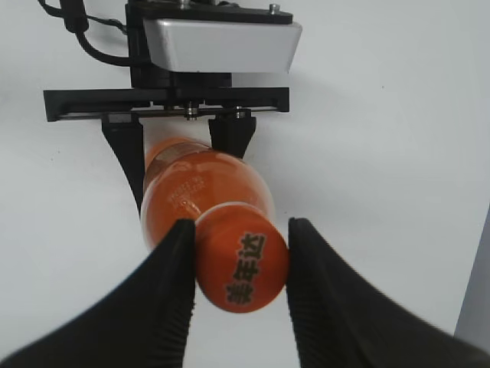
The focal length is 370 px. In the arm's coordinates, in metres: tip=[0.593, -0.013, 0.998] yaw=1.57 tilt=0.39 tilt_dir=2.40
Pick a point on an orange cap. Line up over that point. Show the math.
Orange cap: pixel (241, 264)
Where the gripper would land: (243, 248)
Offset right in the image ≈ -0.004 m
Offset up in the image ≈ -0.001 m
Image right, in the arm's axes = (cos(yaw), sin(yaw)) = (cos(1.57), sin(1.57)) = (0.001, 1.000)
Image up, in the arm's axes = (-sin(yaw), cos(yaw)) = (-1.000, 0.001)
Move = offset right × image right + offset up × image up = -0.004 × (0.001, 1.000) + (-0.001) × (-1.000, 0.001) = (0.001, -0.004) m
Goal = tip + move = (0.593, -0.013) + (0.001, -0.004) = (0.594, -0.017) m
Length of the move = √(0.001² + (-0.004)²) = 0.004 m
Lined up before the move (within 0.02 m)? 0.004 < 0.02, so yes
